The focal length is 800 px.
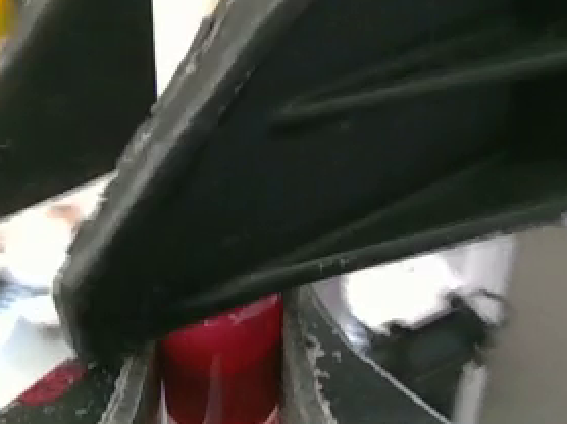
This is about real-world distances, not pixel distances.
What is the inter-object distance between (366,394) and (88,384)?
0.033 metres

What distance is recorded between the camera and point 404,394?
3.69 inches

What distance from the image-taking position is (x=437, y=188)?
11.8cm

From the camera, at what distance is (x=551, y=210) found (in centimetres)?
11.7

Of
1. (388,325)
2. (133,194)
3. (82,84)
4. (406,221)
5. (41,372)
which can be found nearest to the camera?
(133,194)

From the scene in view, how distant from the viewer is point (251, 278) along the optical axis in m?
0.104

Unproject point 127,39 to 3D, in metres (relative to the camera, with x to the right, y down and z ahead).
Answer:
(-0.028, -0.031, 0.140)

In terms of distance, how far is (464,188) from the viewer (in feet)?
0.388

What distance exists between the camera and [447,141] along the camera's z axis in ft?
0.380

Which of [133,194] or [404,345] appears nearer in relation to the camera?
[133,194]

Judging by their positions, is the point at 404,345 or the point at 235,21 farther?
the point at 404,345

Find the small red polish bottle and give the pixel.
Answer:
(221,392)

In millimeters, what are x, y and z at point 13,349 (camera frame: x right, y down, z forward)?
(-272, 138, 797)

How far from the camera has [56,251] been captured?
84.8cm

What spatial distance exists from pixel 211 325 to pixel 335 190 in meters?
0.028

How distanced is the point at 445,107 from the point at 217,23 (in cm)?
3.5

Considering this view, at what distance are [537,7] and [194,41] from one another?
48 mm

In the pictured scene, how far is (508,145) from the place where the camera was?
0.124 metres
